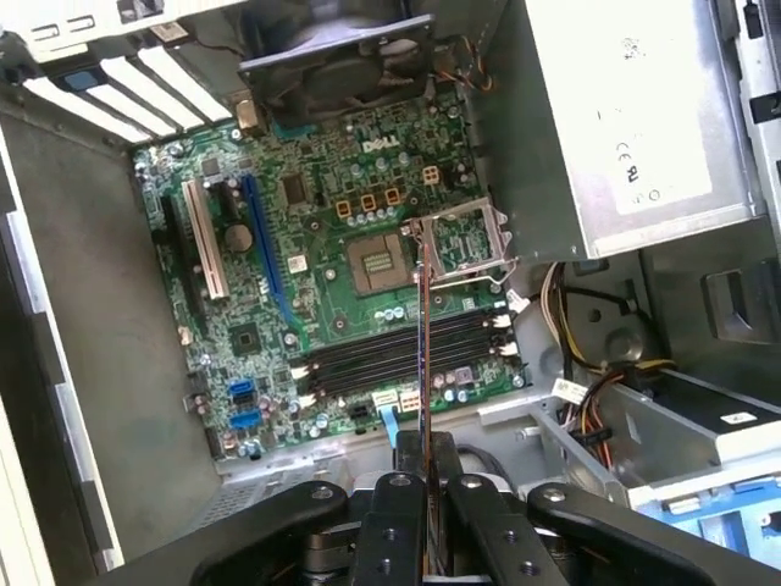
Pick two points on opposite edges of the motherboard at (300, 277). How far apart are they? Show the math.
Real size ≈ 25.0 cm
Opposite edges: (172, 305), (505, 233)
Apparent size = √((505 − 172)² + (305 − 233)²) = 341 px
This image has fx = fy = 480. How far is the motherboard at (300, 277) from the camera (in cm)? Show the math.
Depth = focal length × real size / apparent size = 480 × 25.0 / 341 = 35.2 cm
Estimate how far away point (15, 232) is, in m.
0.206
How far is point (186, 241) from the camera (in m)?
0.354
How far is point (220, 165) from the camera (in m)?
0.354
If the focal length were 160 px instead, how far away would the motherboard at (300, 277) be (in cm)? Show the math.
Depth = focal length × real size / apparent size = 160 × 25.0 / 341 = 11.7 cm
